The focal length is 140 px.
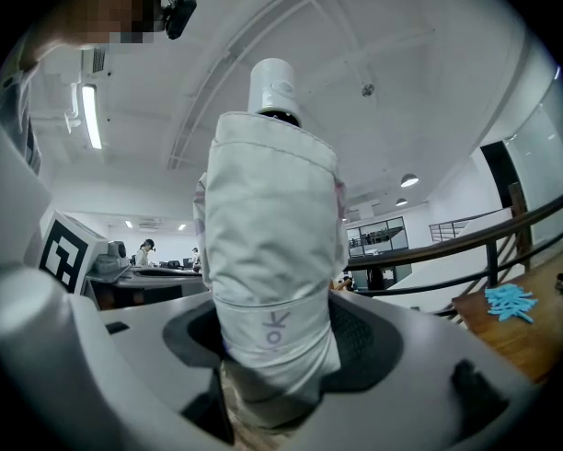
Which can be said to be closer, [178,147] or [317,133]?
[178,147]

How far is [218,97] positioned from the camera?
1.66 meters

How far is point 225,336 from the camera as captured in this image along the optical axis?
0.08 metres

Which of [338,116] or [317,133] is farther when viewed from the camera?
[317,133]

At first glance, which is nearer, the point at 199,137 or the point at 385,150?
the point at 199,137

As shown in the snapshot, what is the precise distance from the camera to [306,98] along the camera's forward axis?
6.472 ft

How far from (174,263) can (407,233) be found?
354.81 inches

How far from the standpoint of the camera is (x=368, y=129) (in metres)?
2.70

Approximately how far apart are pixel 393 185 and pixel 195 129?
7.35 metres

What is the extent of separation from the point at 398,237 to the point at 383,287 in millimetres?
3435

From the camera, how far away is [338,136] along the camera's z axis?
3007mm

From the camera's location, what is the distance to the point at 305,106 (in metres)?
2.17

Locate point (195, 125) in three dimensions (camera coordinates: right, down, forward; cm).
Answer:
(-159.6, -185.3, 198.4)

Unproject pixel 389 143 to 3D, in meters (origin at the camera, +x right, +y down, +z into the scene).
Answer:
(3.119, -2.334, 3.046)

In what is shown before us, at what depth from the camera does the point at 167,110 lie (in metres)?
1.54

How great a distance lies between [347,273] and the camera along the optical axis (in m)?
7.88

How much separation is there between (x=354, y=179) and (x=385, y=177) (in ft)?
4.47
